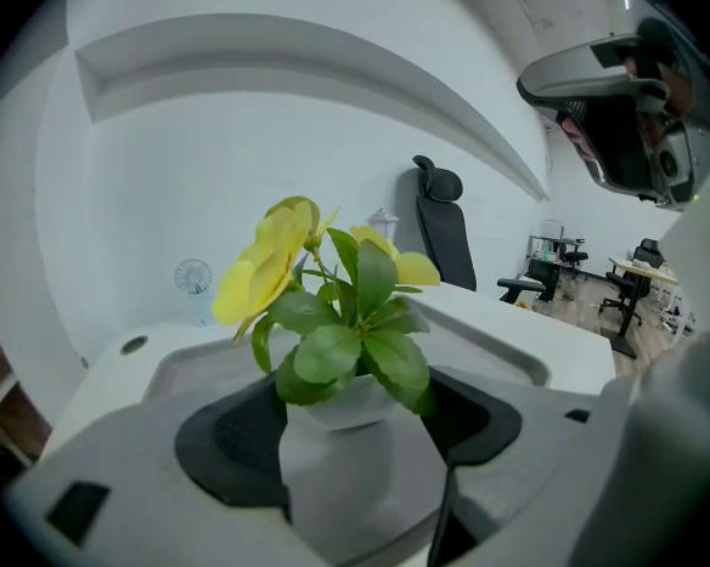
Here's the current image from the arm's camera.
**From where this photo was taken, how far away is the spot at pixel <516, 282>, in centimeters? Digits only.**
77.1

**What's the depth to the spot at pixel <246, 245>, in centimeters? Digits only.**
45.2

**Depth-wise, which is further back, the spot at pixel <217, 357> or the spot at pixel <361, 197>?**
spot at pixel <361, 197>

